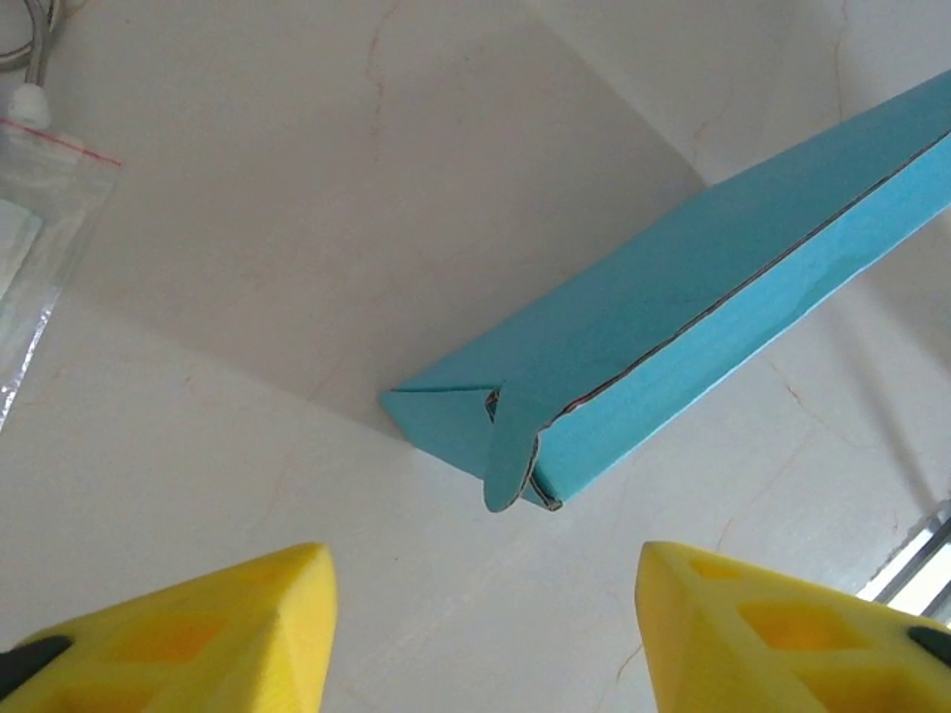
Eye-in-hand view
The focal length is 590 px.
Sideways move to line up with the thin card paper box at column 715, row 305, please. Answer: 1.9 in to the right.
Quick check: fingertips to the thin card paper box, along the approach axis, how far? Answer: Looks like 1.8 in.
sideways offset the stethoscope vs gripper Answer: About 6.3 in to the left.
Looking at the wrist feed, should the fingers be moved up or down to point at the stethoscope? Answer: Go up.
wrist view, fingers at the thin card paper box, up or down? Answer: Go up.
